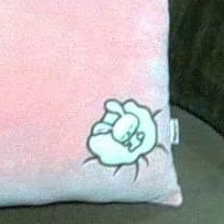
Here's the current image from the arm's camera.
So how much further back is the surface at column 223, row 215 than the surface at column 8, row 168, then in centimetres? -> About 7.4 centimetres
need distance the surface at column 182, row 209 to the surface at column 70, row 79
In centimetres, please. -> About 20.3 centimetres
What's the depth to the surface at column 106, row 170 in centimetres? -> About 48.8 centimetres
